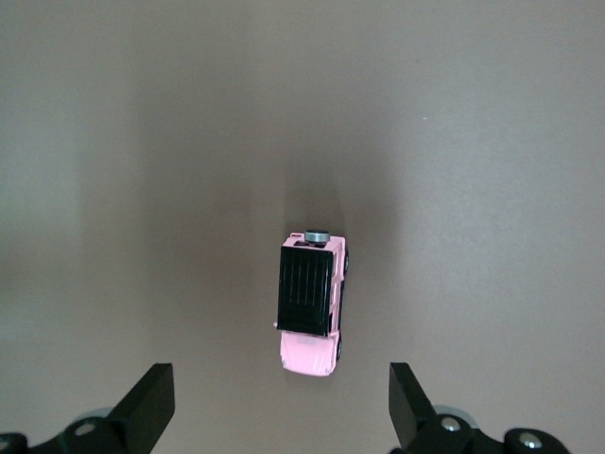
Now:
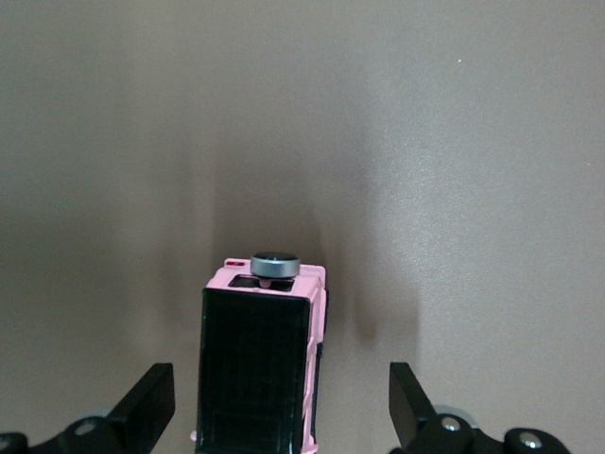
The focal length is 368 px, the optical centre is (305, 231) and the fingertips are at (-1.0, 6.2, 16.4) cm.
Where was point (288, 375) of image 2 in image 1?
[322, 288]
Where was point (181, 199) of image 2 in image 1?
[268, 198]
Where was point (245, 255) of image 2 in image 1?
[301, 231]
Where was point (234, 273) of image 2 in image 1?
[296, 240]
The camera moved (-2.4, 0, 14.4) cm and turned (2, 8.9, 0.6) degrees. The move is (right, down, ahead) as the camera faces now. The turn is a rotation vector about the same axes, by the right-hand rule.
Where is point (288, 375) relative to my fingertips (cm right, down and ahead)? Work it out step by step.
Same point in image 1: (322, 288)
Lens distortion: small
With the camera's turn undone = (322, 288) rotated by (-2, -8.9, -0.6) degrees = (265, 302)
Shift in y = 302 - 375 = -73 px
Pixels from centre = 302 - 231 = 71 px
Depth = (focal length × move down - pixels from centre × move ahead) / shift = (368 × 0 - 71 × 14.4) / (-73) = (0 - 1022.4) / (-73) = -1022.4 / (-73) = 14.0 cm
Right of the camera = (x - centre x) × depth / focal length = (288 - 305) × 14.0 / 368 = -0.6 cm
Down from the camera = (y - centre y) × depth / focal length = (375 - 231) × 14.0 / 368 = 5.5 cm
Offset = (right, down, depth) - fingertips = (-0.6, 5.5, 14.0) - (-1.0, 6.2, 16.4) = (0.4, -0.7, -2.4) cm
Between the fingers? yes
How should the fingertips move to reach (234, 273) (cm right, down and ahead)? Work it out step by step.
Same point in image 1: (296, 240)
Lens distortion: small, but the shift is too small to rely on once the turn is undone
Depth by eye ≈ 15.9 cm
Right of the camera = (x - centre x) × depth / focal length = (234 - 305) × 15.9 / 368 = -3.1 cm
Down from the camera = (y - centre y) × depth / focal length = (273 - 231) × 15.9 / 368 = 1.8 cm
Offset = (right, down, depth) - fingertips = (-3.1, 1.8, 15.9) - (-1.0, 6.2, 16.4) = (-2.1, -4.4, -0.5) cm
Between the fingers? no
